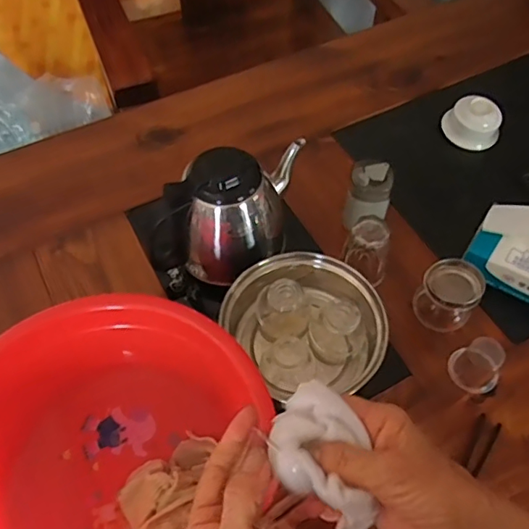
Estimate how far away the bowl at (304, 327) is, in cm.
53.7
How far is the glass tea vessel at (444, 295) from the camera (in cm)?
58.9
